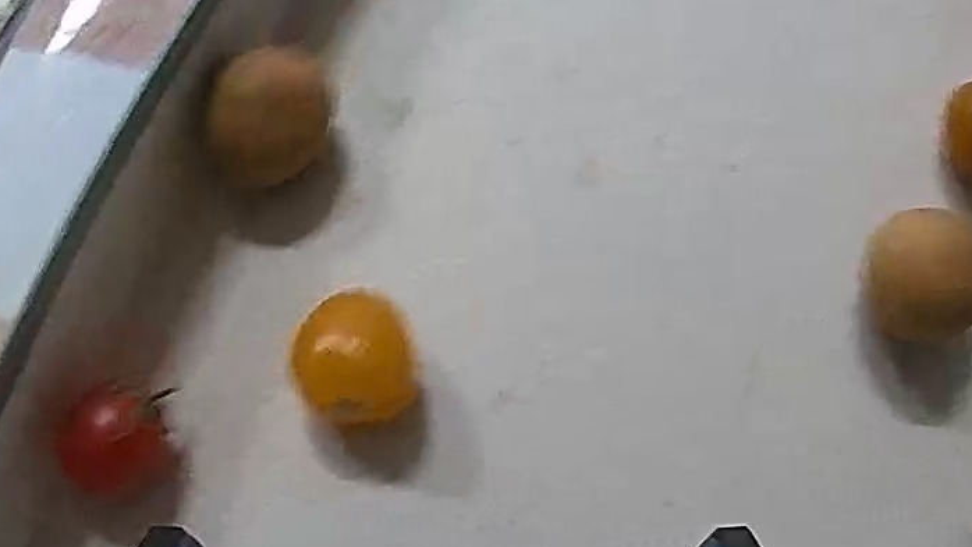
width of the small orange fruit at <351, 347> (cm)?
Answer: ~2.0 centimetres
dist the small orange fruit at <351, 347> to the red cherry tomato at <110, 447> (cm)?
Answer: ~4.5 centimetres
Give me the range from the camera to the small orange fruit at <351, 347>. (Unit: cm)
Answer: ~13.6 centimetres
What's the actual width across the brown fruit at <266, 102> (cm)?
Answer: ~2.3 centimetres
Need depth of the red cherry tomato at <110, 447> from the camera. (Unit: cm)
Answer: ~13.7 centimetres
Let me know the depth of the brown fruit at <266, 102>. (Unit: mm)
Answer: ~146 millimetres
